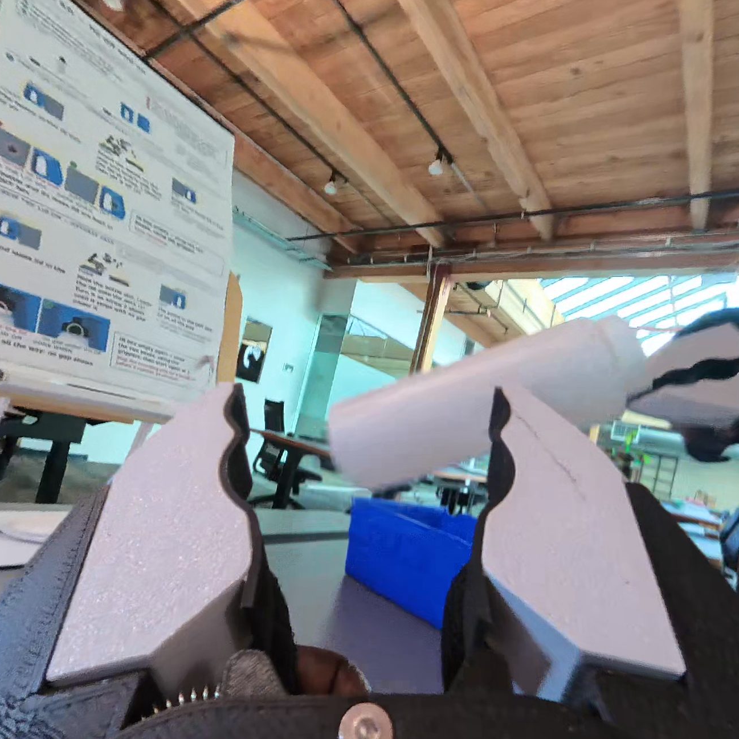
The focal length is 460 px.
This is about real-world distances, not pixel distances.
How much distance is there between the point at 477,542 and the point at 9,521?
1.946ft

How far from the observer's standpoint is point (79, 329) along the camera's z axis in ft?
1.56

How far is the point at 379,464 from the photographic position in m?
0.29

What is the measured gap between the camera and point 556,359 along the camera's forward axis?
10.82 inches

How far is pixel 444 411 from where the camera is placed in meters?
0.28

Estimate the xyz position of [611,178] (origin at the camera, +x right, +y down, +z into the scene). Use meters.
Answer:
(2.023, -1.535, 4.023)

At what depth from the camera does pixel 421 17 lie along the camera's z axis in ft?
9.05

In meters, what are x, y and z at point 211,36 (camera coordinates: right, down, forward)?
(-1.159, -2.389, 3.678)

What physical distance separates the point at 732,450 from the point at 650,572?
330 mm

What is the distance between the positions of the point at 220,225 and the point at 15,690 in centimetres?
67.0

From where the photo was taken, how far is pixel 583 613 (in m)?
0.06

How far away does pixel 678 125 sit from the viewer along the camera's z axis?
131.17 inches

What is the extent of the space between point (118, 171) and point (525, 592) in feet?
2.06

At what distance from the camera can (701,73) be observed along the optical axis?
2648 millimetres

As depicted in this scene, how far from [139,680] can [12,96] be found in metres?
0.60

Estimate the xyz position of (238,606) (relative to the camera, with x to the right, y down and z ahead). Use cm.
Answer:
(-1.9, 3.6, 6.5)

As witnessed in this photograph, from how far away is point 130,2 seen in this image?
11.657 feet
